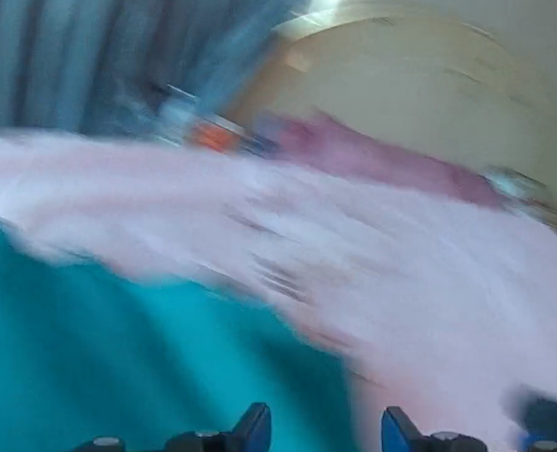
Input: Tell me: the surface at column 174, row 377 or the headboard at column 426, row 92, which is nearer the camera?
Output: the surface at column 174, row 377
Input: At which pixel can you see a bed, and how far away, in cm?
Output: column 463, row 283, 48.4 cm
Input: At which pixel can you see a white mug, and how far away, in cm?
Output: no white mug in view
